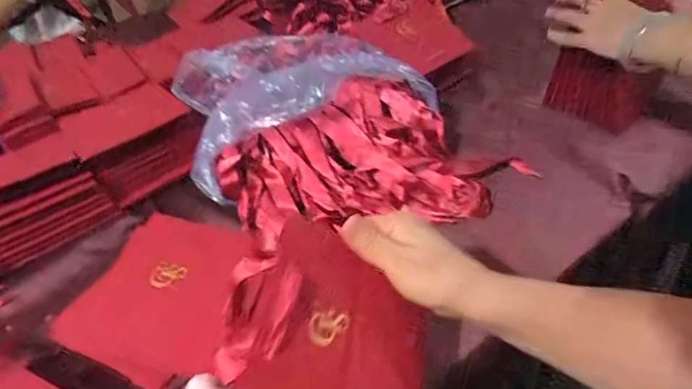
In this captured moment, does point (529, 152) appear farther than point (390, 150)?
Yes

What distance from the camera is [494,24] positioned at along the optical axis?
1.052 meters

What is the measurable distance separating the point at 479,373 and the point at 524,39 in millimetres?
767

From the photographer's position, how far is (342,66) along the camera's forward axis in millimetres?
575

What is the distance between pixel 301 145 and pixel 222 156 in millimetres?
96

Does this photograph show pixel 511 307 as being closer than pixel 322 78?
Yes

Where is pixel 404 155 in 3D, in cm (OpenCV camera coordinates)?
(7.2, -4.8, 56.9)

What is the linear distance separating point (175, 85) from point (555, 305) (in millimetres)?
537

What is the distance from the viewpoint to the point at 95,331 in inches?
16.40

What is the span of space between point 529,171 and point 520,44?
1.858 ft

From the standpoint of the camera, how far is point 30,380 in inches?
14.69

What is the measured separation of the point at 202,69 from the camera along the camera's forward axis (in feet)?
2.107

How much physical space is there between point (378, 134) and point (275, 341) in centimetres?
33.4

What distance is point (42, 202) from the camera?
0.525m

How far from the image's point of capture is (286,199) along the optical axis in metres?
0.550

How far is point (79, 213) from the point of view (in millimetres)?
540

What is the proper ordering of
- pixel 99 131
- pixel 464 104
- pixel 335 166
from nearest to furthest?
pixel 335 166 → pixel 99 131 → pixel 464 104

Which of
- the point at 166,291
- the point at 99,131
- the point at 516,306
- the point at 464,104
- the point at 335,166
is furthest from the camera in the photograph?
the point at 464,104

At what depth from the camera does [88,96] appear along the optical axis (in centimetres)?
67.7

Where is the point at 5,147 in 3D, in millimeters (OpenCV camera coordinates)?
(-460, -64, 626)

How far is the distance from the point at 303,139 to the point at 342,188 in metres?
0.081

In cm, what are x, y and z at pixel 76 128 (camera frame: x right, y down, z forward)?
(-36.3, -8.9, 62.4)

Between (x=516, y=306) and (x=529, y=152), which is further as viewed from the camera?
(x=529, y=152)
